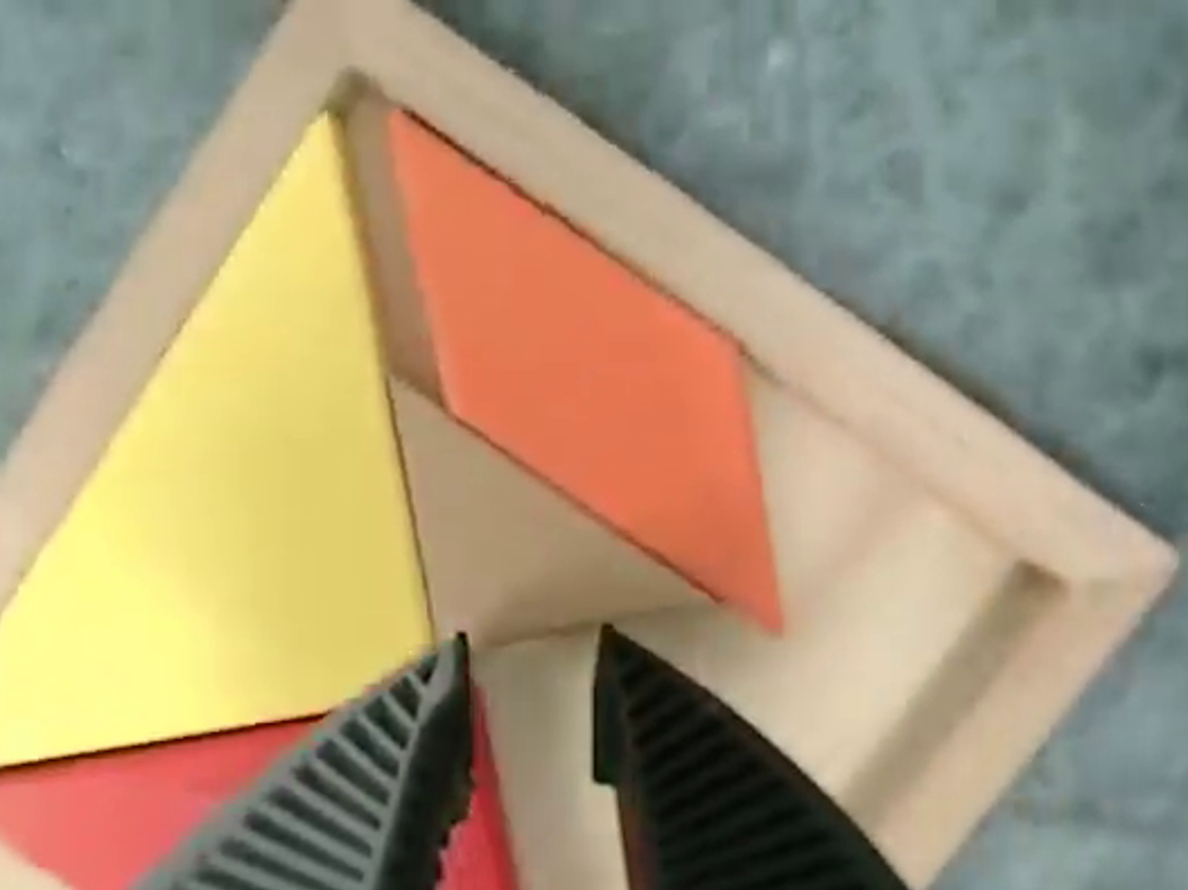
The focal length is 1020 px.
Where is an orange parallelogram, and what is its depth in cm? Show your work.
Position in the image: (581, 376)
Edge pixels: (520, 462), (645, 282)
Apparent span = √((645 − 520)² + (462 − 282)²) = 219 px
Actual span ≈ 2.4 cm
Distance from the camera = focal length × actual span / apparent span = 1020 × 2.4 / 219 = 11.2 cm
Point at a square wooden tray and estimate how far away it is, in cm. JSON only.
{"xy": [942, 452], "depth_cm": 11.3}
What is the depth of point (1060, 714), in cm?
11.8
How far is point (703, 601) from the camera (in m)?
0.119
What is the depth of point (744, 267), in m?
0.112
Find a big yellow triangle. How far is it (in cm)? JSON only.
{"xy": [217, 563], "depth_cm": 11.9}
